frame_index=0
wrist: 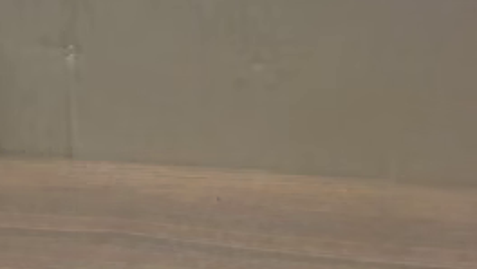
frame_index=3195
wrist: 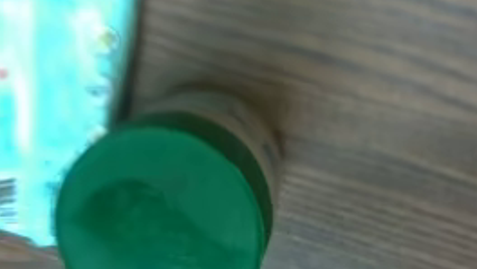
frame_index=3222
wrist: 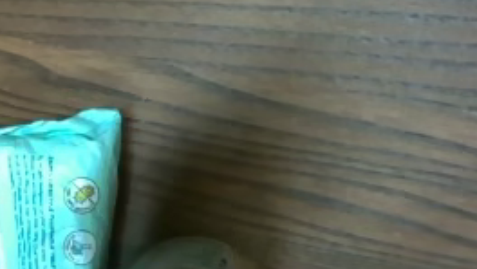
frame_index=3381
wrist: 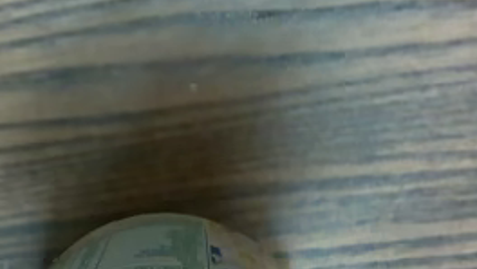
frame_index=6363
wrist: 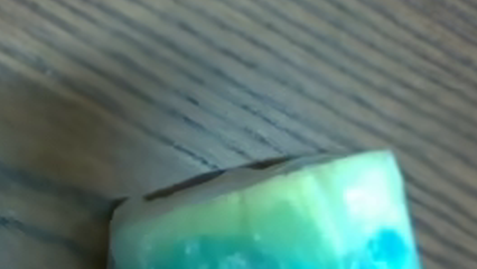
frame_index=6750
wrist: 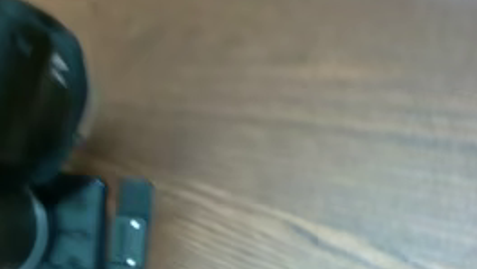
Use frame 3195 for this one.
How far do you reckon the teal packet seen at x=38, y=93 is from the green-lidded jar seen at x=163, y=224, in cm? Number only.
9.3

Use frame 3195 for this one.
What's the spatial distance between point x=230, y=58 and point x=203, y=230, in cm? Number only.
9.5

